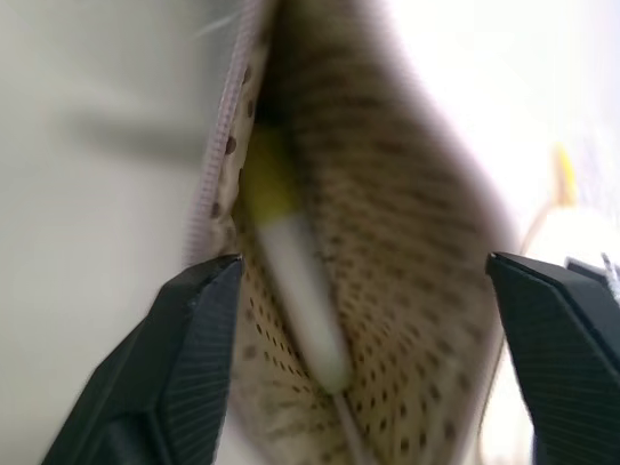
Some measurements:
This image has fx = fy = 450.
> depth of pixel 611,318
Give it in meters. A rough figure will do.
Pixel 611,318 sits about 0.07 m away.
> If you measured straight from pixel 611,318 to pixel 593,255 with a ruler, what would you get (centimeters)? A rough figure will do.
I get 38 cm.
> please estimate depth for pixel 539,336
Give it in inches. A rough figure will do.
That's 3 in.
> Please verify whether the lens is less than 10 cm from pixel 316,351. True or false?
False
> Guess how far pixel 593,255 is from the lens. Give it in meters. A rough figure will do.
0.38 m from the camera.
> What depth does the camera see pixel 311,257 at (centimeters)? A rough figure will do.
Pixel 311,257 sits about 21 cm away.
